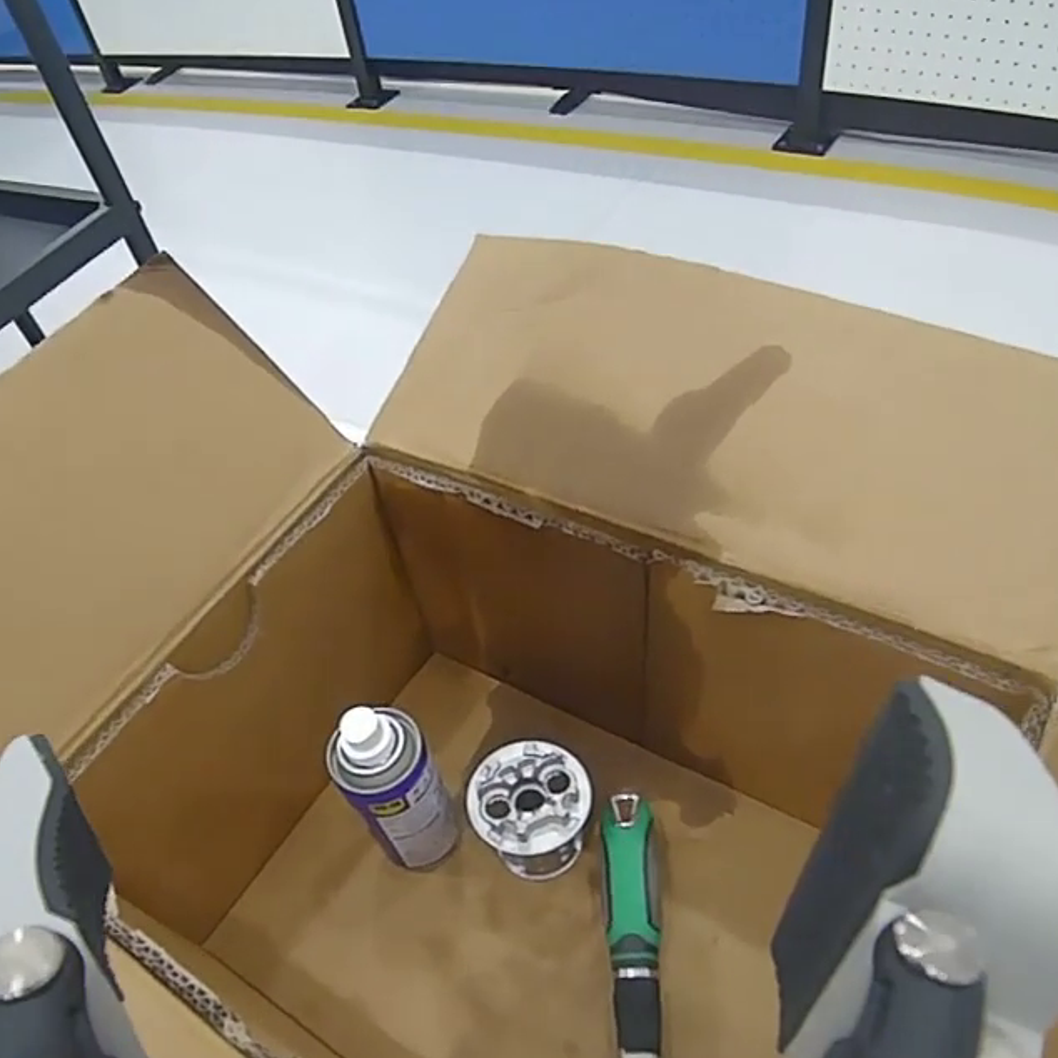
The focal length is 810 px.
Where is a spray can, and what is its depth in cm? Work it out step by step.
Location: (391, 791)
Opposite edges: (351, 807), (434, 765)
Apparent size = √((434 - 351)² + (807 - 765)²) = 93 px
Actual size ≈ 4.0 cm
Depth = focal length × actual size / apparent size = 810 × 4.0 / 93 = 34.8 cm
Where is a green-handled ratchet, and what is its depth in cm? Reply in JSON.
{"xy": [629, 923], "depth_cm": 36.1}
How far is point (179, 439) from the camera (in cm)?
34.4
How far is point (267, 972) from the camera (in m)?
0.402
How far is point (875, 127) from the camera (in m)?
1.968
